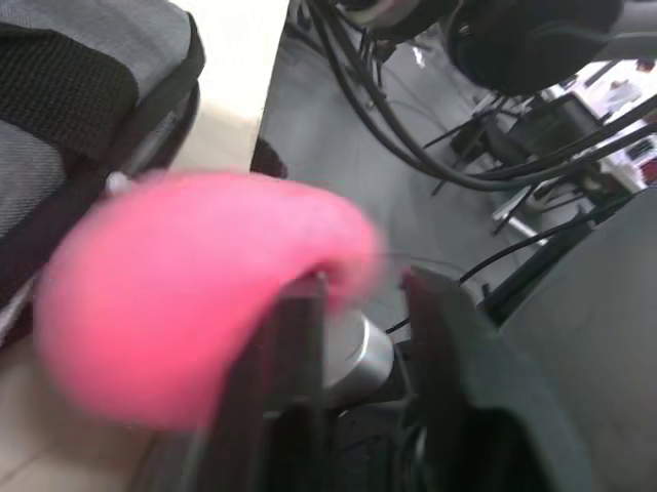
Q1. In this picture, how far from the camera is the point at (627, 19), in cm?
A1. 17.3 cm

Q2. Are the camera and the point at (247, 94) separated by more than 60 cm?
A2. No

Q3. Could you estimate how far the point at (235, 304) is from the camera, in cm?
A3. 7.9 cm

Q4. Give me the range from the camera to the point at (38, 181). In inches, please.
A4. 3.9 in

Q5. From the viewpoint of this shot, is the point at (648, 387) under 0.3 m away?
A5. Yes

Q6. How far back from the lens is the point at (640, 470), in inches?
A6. 5.7 in

